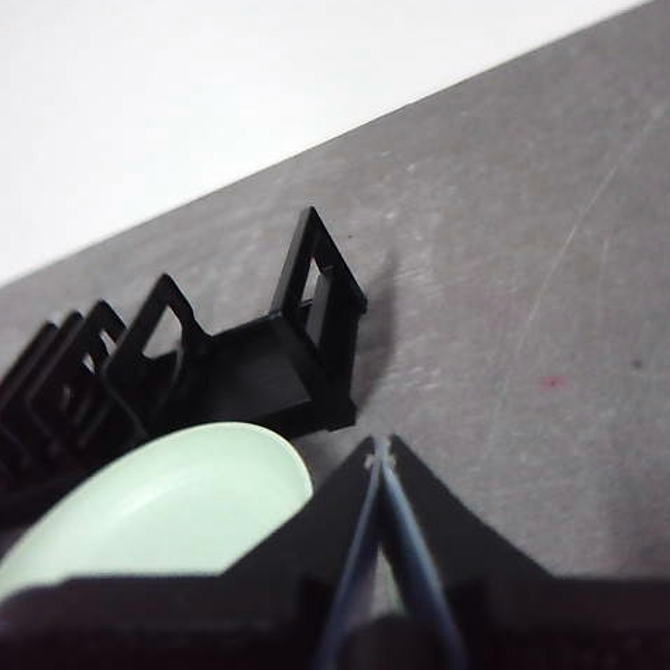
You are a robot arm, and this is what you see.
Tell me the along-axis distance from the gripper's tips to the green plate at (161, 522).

14.7 centimetres

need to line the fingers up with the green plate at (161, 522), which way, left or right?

left

